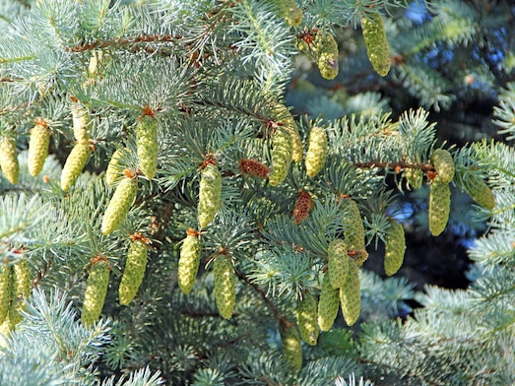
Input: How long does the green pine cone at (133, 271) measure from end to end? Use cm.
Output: 8 centimeters
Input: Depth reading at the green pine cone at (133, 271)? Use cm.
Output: 119 centimeters
